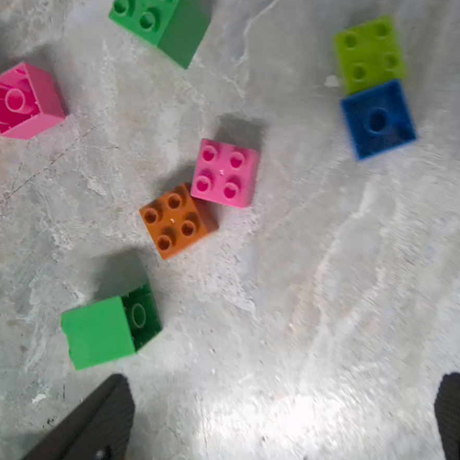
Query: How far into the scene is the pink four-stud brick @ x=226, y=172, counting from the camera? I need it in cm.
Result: 20.0 cm
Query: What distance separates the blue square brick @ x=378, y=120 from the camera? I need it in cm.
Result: 18.9 cm
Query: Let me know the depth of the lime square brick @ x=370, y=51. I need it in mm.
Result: 187 mm
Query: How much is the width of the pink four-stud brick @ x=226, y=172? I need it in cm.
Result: 3.5 cm
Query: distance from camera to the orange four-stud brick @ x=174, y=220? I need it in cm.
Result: 20.4 cm
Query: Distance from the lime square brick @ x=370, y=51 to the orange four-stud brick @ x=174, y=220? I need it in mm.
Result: 139 mm
